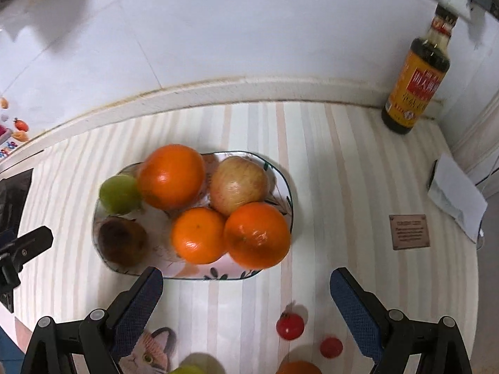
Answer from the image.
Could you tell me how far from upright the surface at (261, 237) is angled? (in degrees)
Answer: 74
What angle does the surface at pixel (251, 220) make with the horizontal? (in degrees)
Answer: 13
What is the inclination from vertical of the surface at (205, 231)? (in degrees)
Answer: 74
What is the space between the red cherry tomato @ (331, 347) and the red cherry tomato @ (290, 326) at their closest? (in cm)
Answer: 3.0
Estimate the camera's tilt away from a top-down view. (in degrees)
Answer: 25
